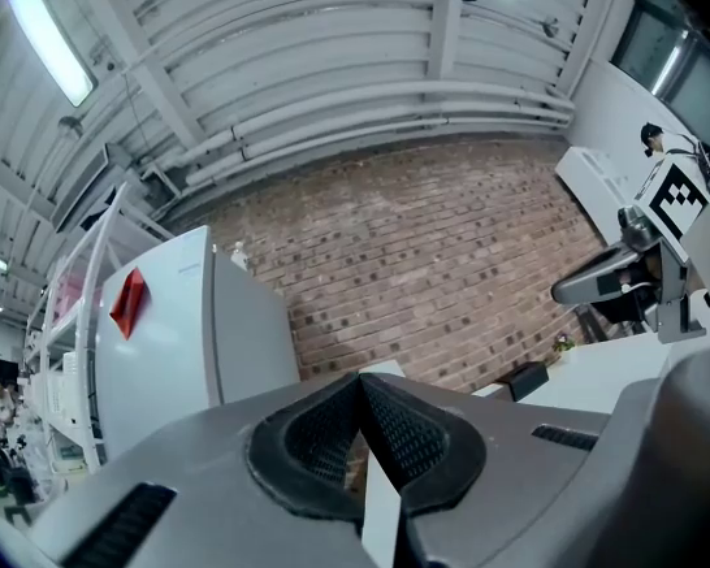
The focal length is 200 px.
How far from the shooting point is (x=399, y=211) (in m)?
1.063

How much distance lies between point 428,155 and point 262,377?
160.0 centimetres

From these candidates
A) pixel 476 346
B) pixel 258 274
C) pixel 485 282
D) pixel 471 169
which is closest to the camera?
pixel 476 346

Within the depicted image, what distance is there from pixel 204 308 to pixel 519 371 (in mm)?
1120

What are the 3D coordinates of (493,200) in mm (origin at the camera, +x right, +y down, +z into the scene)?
(886, -526, 1045)

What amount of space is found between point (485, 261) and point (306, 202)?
42.95 inches

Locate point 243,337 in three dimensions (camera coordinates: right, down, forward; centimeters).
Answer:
(-29.0, 14.1, 46.6)

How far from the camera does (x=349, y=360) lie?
2.737 feet

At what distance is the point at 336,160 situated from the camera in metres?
1.256

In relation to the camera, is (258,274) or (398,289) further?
(258,274)

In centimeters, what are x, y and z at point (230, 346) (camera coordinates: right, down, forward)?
(-28.6, 14.6, 40.0)

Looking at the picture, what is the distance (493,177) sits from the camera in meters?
1.111

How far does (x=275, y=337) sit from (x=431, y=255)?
0.810m

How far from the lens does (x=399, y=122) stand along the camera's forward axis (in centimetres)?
111.4

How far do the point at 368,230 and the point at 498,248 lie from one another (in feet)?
2.409

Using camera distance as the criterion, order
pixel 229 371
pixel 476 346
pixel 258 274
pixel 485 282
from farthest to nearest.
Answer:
pixel 258 274
pixel 485 282
pixel 476 346
pixel 229 371

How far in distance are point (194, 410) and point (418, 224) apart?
1.140 meters

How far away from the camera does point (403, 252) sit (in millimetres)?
978

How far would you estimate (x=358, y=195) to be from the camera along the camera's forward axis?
1.125 meters

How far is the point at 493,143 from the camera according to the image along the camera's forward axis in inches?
48.94

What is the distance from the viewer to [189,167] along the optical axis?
40.39 inches

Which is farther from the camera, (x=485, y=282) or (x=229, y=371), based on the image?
(x=485, y=282)

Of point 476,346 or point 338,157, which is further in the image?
point 338,157
